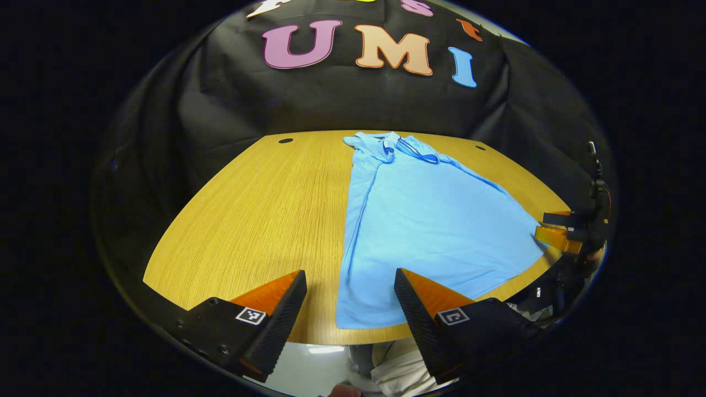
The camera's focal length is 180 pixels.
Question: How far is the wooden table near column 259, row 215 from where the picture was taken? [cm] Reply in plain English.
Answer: The depth of the wooden table near column 259, row 215 is 26.1 cm.

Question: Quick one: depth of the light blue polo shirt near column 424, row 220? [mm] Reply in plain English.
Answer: In camera coordinates, the light blue polo shirt near column 424, row 220 has a depth of 251 mm.

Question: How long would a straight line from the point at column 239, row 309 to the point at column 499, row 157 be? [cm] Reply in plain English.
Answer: The direct distance between the point at column 239, row 309 and the point at column 499, row 157 works out to 88.4 cm.

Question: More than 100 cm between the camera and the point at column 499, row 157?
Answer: nope

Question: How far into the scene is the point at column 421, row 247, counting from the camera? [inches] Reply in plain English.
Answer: Measured from the camera, the point at column 421, row 247 is 8.3 in away.

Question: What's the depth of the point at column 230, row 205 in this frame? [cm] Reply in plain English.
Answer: The camera sees the point at column 230, row 205 at a depth of 27.9 cm.

